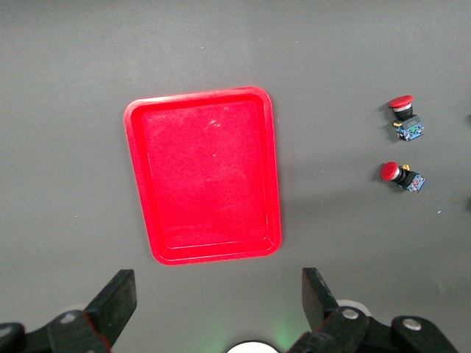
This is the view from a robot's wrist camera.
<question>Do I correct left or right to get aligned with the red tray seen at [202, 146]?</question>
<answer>Left, that's it.</answer>
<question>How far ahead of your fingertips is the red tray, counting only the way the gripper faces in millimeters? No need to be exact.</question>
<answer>Roughly 390 millimetres ahead of the tips.</answer>
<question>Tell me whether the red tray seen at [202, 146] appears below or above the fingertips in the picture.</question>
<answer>In the picture, the red tray seen at [202, 146] is above the fingertips.</answer>
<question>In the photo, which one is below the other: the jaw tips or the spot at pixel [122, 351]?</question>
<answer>The spot at pixel [122, 351] appears below the jaw tips in the photo.</answer>
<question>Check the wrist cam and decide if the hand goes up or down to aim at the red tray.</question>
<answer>Needs to go up.</answer>
